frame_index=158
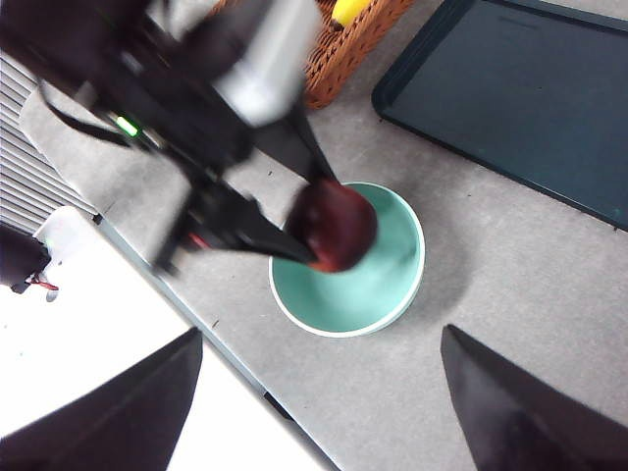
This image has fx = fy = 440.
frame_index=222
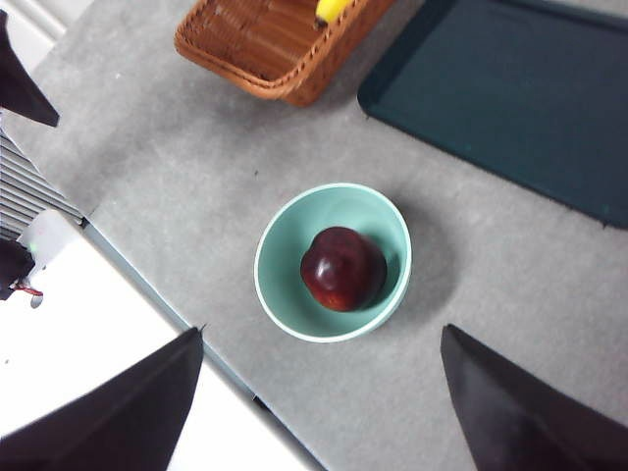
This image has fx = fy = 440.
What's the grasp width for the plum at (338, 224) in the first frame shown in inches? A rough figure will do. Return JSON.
{"result_in": 2}
